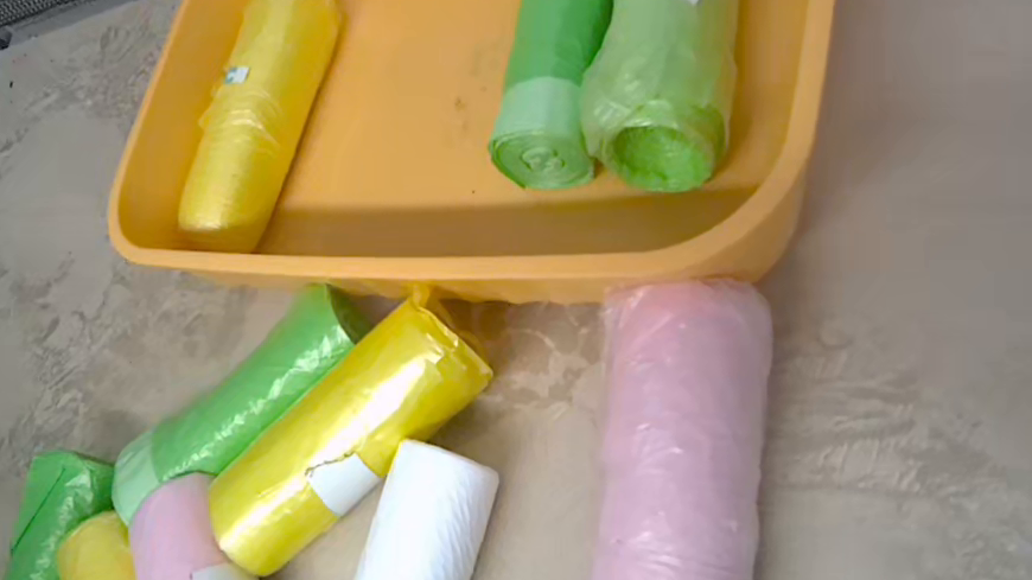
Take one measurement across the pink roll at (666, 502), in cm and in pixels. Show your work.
True size ~ 5.0 cm
Edges: (602, 498), (757, 509)
Size in pixels = sqrt((757 - 602)**2 + (509 - 498)**2) = 155 px
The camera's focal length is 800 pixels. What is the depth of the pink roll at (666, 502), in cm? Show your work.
Distance from the camera = focal length * true size / size in pixels = 800 * 5.0 / 155 = 25.8 cm
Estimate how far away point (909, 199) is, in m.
0.296
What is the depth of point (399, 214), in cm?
41.9
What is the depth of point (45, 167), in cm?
64.5
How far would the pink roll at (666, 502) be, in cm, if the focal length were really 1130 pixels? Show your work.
Distance from the camera = focal length * true size / size in pixels = 1130 * 5.0 / 155 = 36.5 cm
